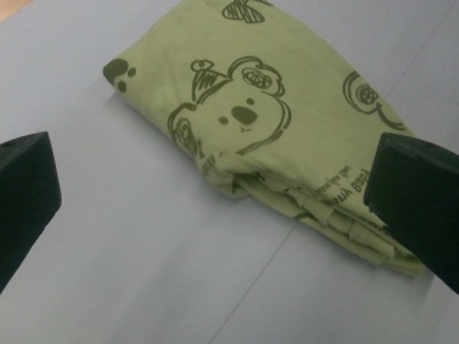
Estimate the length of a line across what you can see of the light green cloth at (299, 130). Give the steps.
True size ≈ 11.8 cm
Opposite edges: (235, 196), (356, 73)
Size in pixels = sqrt((356 - 235)^2 + (196 - 73)^2) = 173 px
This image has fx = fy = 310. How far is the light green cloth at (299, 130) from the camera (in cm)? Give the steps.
Distance from the camera = focal length * true size / size in pixels = 310 * 11.8 / 173 = 21.1 cm
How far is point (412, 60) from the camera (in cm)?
25.2
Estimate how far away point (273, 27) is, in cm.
22.4
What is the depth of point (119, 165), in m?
0.218
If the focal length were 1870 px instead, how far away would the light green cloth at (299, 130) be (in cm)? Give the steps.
Distance from the camera = focal length * true size / size in pixels = 1870 * 11.8 / 173 = 127.5 cm
